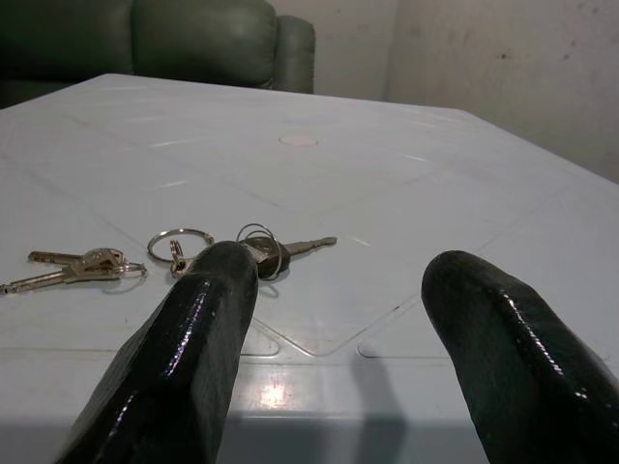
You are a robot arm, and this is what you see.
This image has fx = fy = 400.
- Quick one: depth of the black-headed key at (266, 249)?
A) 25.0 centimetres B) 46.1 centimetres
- A
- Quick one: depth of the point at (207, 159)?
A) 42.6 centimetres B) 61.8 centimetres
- A
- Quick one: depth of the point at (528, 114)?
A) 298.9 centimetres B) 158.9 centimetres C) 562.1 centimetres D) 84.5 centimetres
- D
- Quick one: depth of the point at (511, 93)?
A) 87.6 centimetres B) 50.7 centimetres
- A
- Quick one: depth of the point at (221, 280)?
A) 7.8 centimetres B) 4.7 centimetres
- A
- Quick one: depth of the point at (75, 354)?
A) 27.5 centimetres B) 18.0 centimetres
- B
